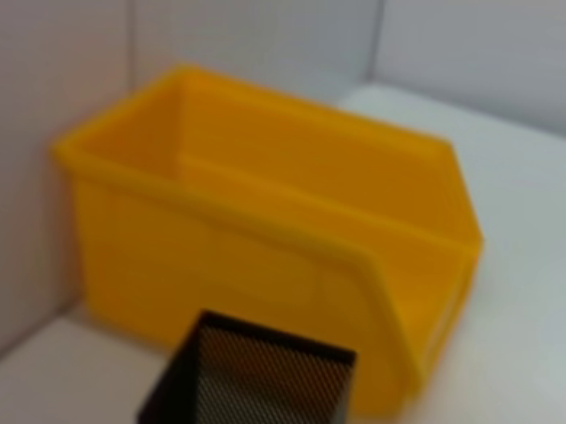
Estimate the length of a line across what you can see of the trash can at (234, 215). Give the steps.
Real size ~ 25.4 cm
Opposite edges: (59, 141), (461, 312)
Size in the image = sqrt((461 - 59)**2 + (312 - 141)**2) = 437 px
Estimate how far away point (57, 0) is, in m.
0.456
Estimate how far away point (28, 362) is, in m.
0.514
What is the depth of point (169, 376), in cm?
35.5
